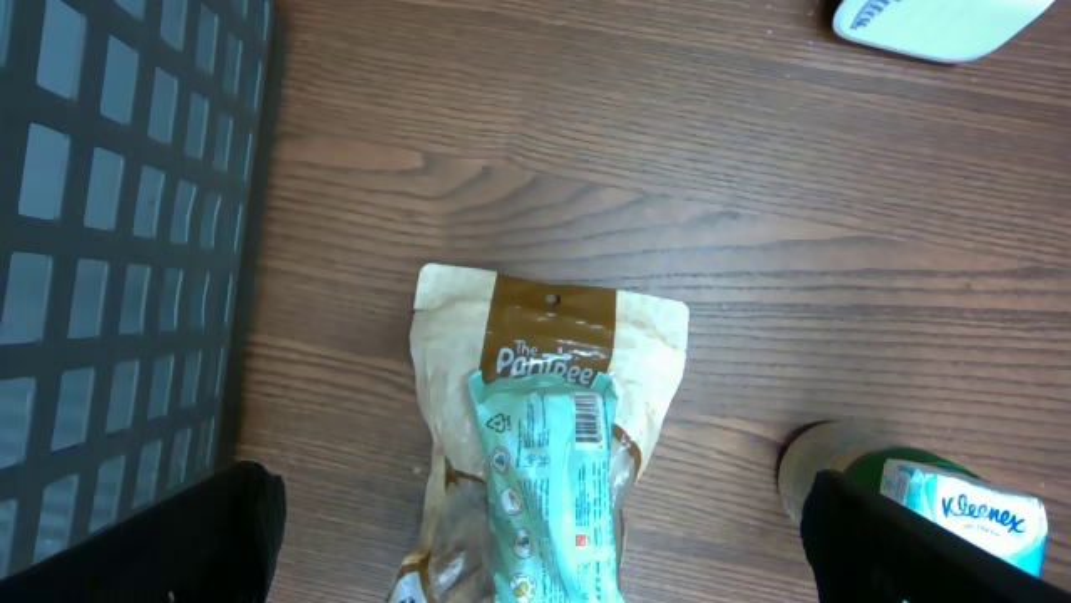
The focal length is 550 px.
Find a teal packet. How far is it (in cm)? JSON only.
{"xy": [544, 417], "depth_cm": 26.5}
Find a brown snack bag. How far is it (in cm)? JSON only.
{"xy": [504, 325], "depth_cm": 29.2}
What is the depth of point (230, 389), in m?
0.29
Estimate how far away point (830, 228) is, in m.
0.31
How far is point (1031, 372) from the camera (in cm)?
30.9
